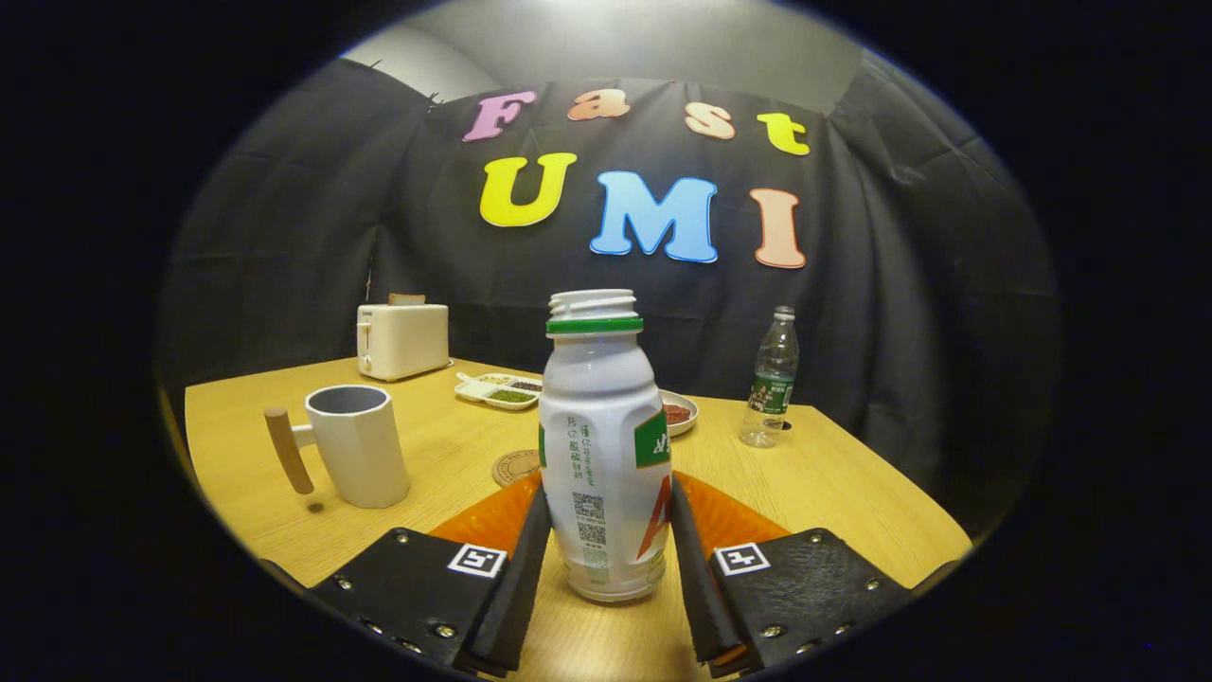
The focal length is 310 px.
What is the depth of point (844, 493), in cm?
23.6
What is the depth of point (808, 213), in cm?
70.0
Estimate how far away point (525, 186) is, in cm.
76.9
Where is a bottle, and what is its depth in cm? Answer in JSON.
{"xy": [604, 445], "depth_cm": 9.9}
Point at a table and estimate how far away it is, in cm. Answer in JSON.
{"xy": [833, 474], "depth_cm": 28.5}
